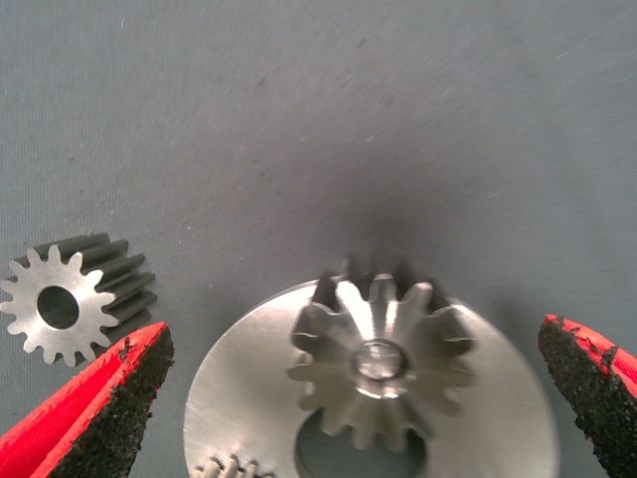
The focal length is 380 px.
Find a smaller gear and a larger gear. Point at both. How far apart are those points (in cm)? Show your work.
Smaller gear: pixel (76, 288), depth ≈ 11.9 cm
Larger gear: pixel (383, 367), depth ≈ 10.0 cm
Offset in the image plane ≈ 9.5 cm
Depth offset = 11.9 - 10.0 = 1.9 cm
Distance = √(offset in the image plane² + depth offset²) = √(9.5² + 1.9²) = 9.7 cm
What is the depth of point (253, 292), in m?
0.140
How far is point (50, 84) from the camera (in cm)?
13.4
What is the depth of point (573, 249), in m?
0.126
